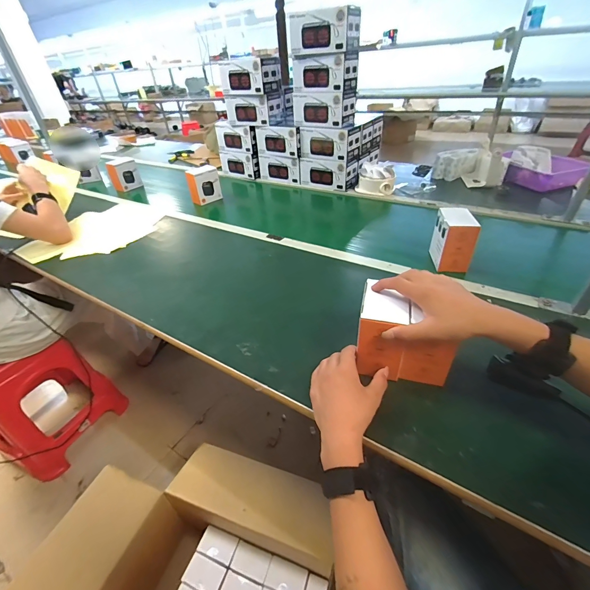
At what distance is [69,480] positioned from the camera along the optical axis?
1037 mm

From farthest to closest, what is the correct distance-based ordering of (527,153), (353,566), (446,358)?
(527,153), (446,358), (353,566)

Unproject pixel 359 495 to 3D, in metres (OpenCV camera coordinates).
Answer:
(0.067, 0.207, 0.318)

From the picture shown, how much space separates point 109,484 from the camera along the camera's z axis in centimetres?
76.4

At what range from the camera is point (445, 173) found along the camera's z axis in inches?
44.67

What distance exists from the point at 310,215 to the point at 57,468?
127.7 cm

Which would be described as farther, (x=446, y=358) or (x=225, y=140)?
(x=225, y=140)

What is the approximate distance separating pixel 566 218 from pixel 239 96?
1.10m

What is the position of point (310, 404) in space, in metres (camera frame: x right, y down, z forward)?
(0.022, 0.153, 0.430)

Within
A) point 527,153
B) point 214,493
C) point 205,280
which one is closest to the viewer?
point 205,280

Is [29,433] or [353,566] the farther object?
[29,433]

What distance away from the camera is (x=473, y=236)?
633 millimetres

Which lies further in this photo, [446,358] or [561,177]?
[561,177]

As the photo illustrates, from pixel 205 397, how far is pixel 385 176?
3.607ft

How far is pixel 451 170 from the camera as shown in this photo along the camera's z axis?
111.2 centimetres

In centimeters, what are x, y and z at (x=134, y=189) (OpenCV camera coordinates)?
(-67.2, -44.1, 128.8)

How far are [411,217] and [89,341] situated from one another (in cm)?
147.4

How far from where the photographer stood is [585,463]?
35.3cm

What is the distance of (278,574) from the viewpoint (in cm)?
74.6

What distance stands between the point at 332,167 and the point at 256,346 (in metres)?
0.80

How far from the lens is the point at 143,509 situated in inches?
30.74

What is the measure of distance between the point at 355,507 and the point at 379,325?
0.20 metres

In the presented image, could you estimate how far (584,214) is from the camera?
2.803 feet
